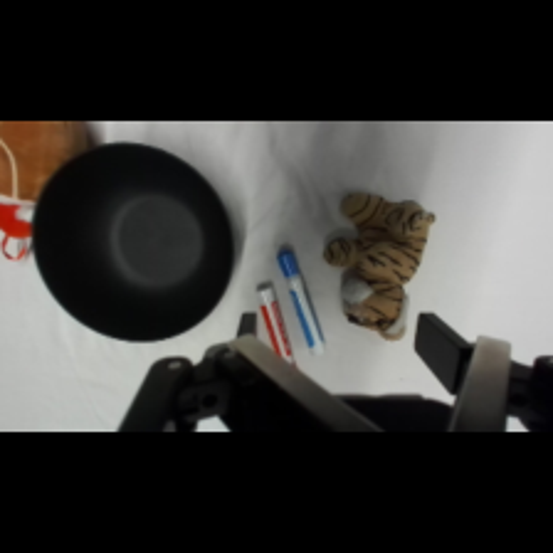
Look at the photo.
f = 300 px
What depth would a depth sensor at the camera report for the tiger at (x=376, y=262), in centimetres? 26.2
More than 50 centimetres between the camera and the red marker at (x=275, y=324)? No.
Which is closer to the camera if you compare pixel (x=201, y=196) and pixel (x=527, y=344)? pixel (x=201, y=196)
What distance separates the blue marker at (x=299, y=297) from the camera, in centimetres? 31.7
